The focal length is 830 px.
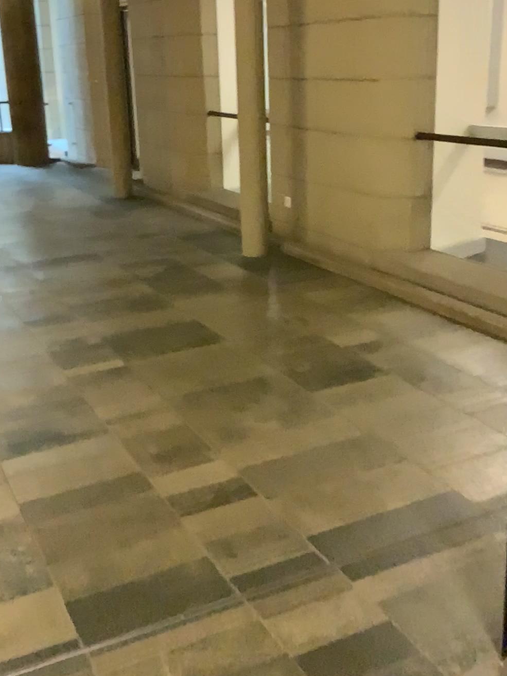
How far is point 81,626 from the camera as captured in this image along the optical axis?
2.30 m

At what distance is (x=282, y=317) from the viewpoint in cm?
467

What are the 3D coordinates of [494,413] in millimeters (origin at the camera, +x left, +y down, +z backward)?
(-1014, 318, -3519)

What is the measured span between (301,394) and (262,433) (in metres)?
0.41

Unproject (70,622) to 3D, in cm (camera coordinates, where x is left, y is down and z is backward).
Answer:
(50, 77, -231)

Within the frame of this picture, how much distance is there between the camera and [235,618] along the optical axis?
231 centimetres

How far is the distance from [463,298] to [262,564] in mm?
2637

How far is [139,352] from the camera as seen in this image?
424 cm

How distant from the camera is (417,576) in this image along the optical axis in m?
2.46

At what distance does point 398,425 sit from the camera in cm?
340

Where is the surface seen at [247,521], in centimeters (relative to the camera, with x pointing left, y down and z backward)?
(2, 60, -276)

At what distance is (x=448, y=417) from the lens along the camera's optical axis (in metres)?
3.46

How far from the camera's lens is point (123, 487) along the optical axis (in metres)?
3.00

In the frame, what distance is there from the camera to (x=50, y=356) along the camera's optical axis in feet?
13.9
